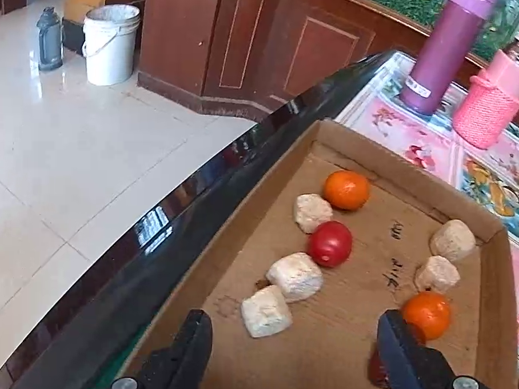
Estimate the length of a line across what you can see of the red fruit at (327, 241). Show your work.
True size ≈ 2.8 cm
Edge pixels: (316, 230), (345, 259)
Size in pixels = sqrt((345 - 316)^2 + (259 - 230)^2) = 41 px
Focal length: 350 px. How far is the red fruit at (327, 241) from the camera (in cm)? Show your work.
Distance from the camera = focal length * true size / size in pixels = 350 * 2.8 / 41 = 23.9 cm
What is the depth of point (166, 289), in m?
0.204
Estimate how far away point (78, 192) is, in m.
1.092
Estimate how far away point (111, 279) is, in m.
0.198
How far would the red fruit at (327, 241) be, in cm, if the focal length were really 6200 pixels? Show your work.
Distance from the camera = focal length * true size / size in pixels = 6200 * 2.8 / 41 = 423.4 cm
